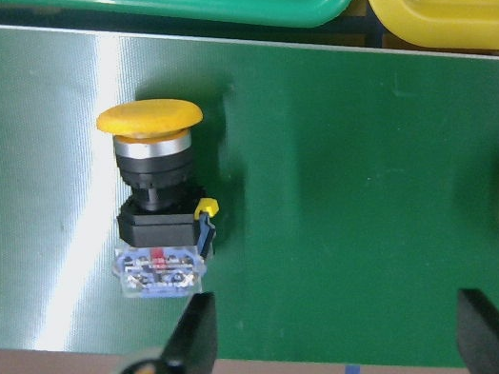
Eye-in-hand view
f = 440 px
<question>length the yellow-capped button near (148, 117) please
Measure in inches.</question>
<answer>1.5 inches.</answer>
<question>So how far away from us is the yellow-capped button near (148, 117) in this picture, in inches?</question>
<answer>Depth: 6.3 inches.</answer>
